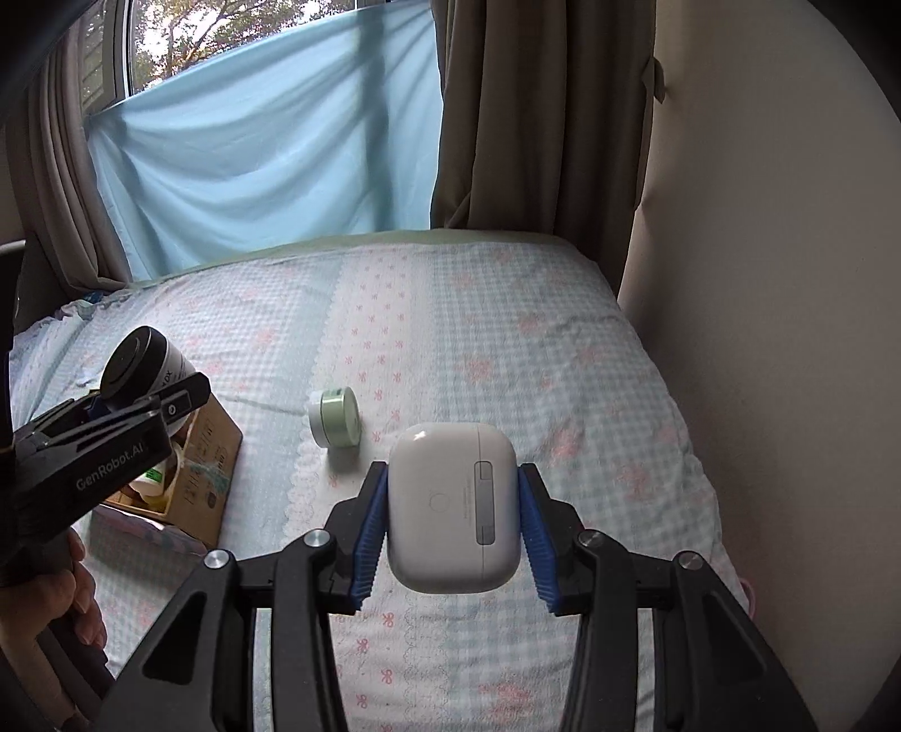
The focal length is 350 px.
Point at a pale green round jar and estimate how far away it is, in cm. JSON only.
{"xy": [335, 418], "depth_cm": 35.4}
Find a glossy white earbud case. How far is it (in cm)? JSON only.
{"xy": [453, 507], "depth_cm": 9.8}
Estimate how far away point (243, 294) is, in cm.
60.2
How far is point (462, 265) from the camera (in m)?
0.628
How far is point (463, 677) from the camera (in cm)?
22.9
